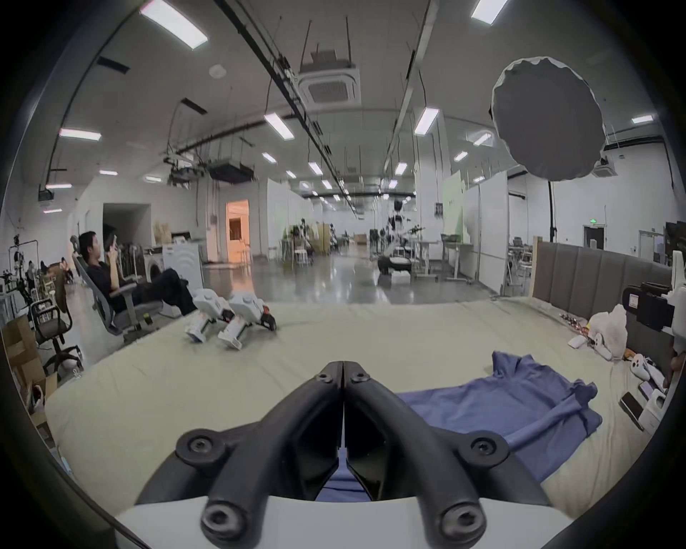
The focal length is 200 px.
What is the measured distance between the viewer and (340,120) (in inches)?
212.69

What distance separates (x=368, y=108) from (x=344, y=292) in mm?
5617

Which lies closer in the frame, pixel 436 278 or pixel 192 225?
pixel 436 278

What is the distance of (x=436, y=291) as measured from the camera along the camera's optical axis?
2.886 metres

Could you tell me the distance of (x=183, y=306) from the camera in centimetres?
132.9

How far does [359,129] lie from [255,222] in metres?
4.789

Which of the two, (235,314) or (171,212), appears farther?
(171,212)

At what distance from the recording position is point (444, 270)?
168.05 inches

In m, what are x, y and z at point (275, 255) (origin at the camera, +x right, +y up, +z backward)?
(-2.322, 0.690, -6.682)

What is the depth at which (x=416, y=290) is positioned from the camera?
3.017 meters

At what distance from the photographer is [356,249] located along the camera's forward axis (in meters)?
6.949

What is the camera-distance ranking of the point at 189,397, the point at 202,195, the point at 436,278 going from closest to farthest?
the point at 189,397 < the point at 436,278 < the point at 202,195

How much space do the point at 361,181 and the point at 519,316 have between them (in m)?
7.609

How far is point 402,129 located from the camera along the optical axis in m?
5.352

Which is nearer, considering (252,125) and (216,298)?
(216,298)

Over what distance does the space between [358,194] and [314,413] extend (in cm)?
763.1

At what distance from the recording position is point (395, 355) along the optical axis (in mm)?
566

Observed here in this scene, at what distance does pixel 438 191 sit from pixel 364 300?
14.731ft

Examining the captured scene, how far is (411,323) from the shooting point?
77.3cm

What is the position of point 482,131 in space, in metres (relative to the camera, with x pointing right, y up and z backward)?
(4.826, 4.979, -4.719)

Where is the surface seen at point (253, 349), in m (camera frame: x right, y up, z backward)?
(-0.293, -0.242, -0.592)

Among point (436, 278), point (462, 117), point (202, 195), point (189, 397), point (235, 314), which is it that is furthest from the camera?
point (202, 195)

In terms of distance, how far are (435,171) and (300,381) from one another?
6.416 m
